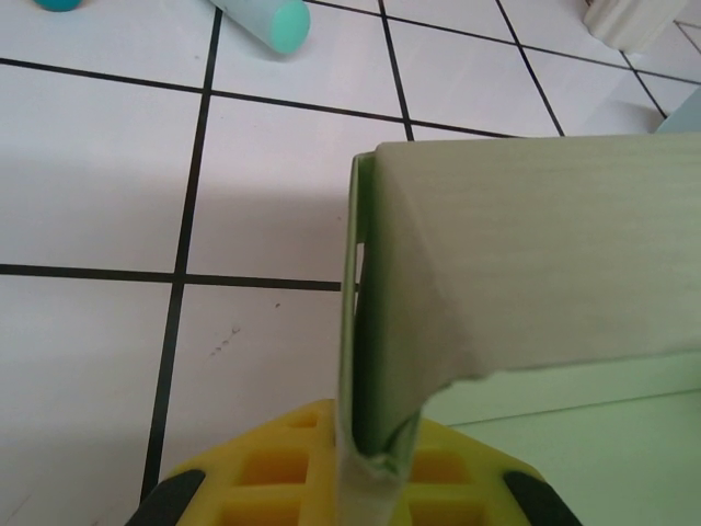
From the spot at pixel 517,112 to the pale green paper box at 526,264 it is 8.8 in.
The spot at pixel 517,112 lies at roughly 10.0 in from the camera.
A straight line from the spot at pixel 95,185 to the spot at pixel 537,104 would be 9.7 in long.
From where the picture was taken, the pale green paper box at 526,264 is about 2.5 in away.
